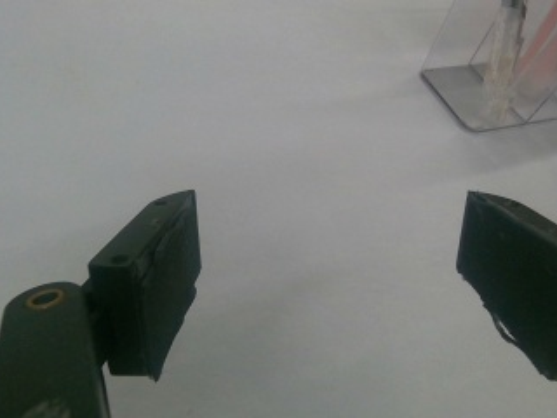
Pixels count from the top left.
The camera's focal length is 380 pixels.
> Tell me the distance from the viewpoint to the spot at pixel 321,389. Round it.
Roughly 12 cm
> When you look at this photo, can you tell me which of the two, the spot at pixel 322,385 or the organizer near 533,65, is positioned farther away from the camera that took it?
The organizer near 533,65
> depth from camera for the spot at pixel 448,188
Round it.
Roughly 18 cm
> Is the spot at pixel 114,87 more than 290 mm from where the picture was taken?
No
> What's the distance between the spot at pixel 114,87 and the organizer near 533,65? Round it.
Roughly 21 cm
